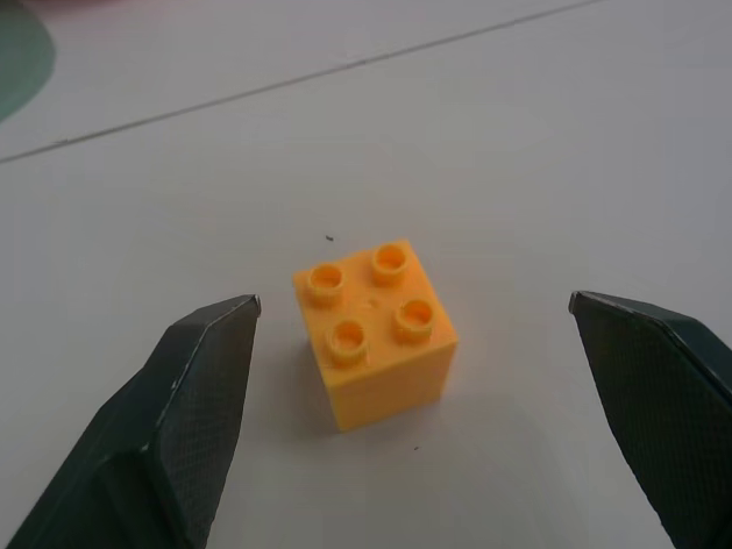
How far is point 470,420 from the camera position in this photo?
11.1 cm

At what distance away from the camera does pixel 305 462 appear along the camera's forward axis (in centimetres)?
10.8

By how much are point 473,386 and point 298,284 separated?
0.050 meters

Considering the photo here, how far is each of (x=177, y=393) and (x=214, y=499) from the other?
0.073 feet

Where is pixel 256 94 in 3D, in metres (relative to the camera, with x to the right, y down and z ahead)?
(-0.048, -0.079, 0.200)

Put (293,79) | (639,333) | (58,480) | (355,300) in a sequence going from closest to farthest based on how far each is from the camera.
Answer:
(58,480), (639,333), (355,300), (293,79)

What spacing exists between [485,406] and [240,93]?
0.544ft

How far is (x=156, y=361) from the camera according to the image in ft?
0.217

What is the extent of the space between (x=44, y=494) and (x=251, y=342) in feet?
0.147

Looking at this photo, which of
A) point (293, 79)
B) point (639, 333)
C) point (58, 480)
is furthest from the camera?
point (293, 79)

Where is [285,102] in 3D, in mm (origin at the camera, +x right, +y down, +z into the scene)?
(-34, -74, 196)

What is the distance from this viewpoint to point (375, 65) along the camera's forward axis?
21.0 cm

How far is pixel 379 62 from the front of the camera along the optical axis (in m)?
0.211

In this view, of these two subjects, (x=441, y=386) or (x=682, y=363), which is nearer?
(x=682, y=363)

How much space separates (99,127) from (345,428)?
0.552ft

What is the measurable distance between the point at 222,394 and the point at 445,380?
0.178 feet

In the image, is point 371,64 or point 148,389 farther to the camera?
point 371,64

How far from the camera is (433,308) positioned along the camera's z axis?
0.322ft

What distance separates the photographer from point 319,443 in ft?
0.364

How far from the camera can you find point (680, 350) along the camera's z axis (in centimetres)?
6.7

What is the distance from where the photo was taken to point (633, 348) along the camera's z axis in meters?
0.077

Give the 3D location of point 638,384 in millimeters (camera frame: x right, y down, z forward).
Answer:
(45, 18, 76)

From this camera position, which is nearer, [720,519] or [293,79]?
[720,519]
